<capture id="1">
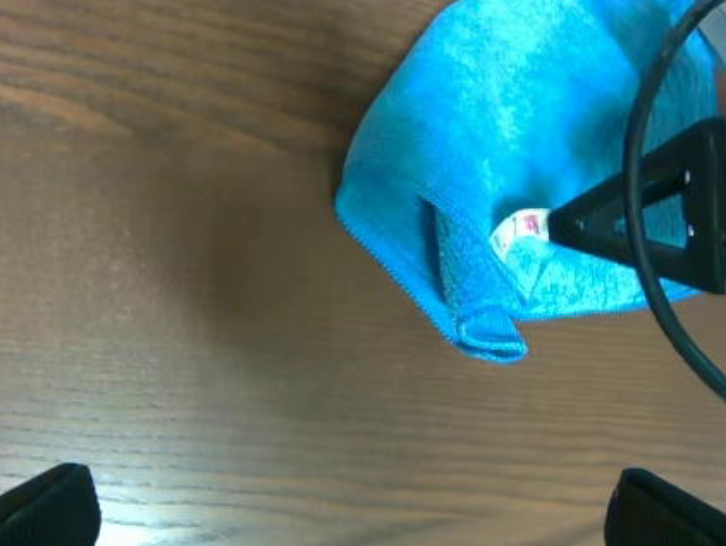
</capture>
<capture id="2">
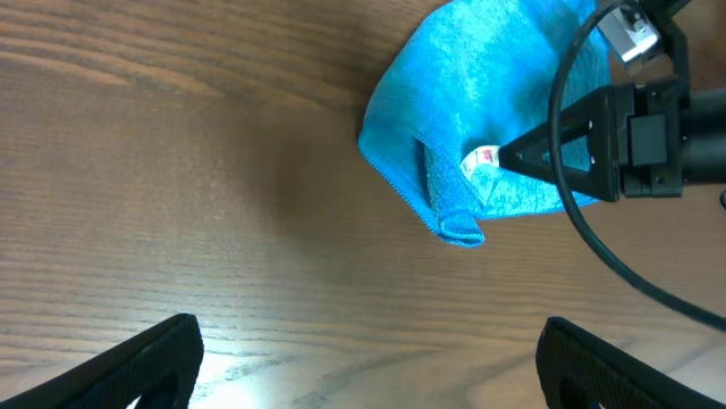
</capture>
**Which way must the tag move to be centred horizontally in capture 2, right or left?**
left

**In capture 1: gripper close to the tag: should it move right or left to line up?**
right

